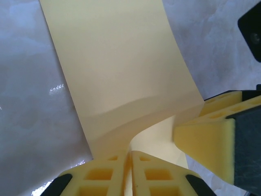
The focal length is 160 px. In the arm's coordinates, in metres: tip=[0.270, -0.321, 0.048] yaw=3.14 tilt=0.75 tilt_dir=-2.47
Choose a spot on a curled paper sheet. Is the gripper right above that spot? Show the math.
Curled paper sheet: pixel (118, 69)
Going straight down, the gripper lands at: (104, 144)
Gap right in the image ≈ 0.012 m
Gap up in the image ≈ 0.057 m
Image right, in the arm's axes = (cos(yaw), sin(yaw)) = (cos(3.14), sin(3.14)) = (-1.000, 0.002)
Image up, in the arm's axes = (-sin(yaw), cos(yaw)) = (-0.002, -1.000)
Move = gap right × image right + gap up × image up = 0.012 × (-1.000, 0.002) + 0.057 × (-0.002, -1.000) = (-0.012, -0.057) m
Goal = tip + move = (0.270, -0.321) + (-0.012, -0.057) = (0.258, -0.378) m
Length of the move = √((-0.012)² + (-0.057)²) = 0.058 m
Lined up (within 0.02 m)? 0.058 ≥ 0.02, so no
